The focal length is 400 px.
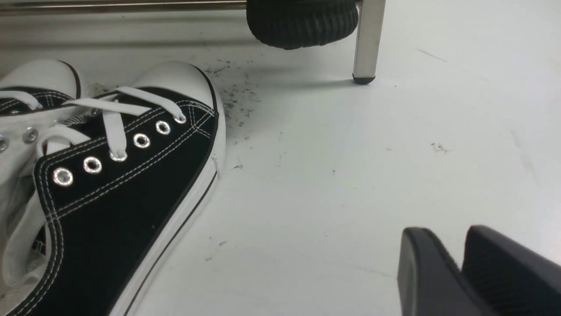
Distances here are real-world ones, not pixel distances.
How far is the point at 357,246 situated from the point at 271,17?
0.163 m

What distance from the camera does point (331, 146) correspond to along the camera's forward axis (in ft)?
1.048

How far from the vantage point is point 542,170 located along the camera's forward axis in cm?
29.5

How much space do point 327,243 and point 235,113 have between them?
15.5 cm

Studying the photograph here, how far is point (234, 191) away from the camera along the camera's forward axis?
11.30 inches

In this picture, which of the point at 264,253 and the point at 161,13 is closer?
the point at 264,253

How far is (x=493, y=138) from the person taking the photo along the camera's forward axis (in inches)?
12.70

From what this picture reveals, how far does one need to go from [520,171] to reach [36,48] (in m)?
0.483

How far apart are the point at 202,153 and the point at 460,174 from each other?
188 mm

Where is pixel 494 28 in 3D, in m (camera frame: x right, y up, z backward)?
(0.245, 0.153, -0.458)

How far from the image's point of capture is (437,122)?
33.9 centimetres

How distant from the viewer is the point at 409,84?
0.381m

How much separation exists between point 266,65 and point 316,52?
5.8 cm

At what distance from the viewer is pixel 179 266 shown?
24.4 centimetres

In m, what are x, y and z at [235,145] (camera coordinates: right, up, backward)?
(-0.037, 0.014, -0.323)

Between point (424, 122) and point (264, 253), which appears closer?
point (264, 253)

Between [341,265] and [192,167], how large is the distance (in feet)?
0.370

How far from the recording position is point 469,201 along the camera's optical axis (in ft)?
0.906

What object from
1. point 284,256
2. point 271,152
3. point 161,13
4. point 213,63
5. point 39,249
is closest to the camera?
point 39,249

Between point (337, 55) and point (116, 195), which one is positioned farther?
point (337, 55)

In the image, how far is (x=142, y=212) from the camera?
0.720ft

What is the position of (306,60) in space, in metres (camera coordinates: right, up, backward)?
(0.026, 0.105, -0.415)

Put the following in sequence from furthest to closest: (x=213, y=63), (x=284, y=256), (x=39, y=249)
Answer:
(x=213, y=63) → (x=284, y=256) → (x=39, y=249)
